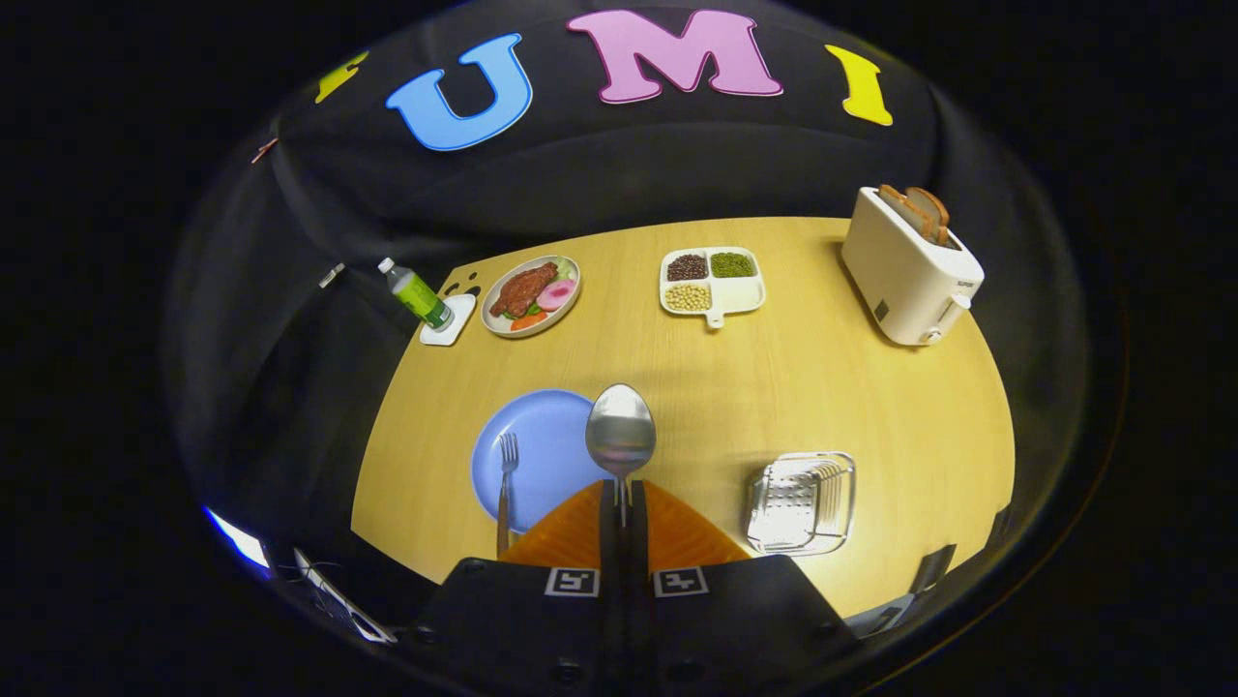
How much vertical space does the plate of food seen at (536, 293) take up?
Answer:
0.034m.
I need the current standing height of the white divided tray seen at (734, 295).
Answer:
0.019m.
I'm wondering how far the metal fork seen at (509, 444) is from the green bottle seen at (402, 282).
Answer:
0.422m.
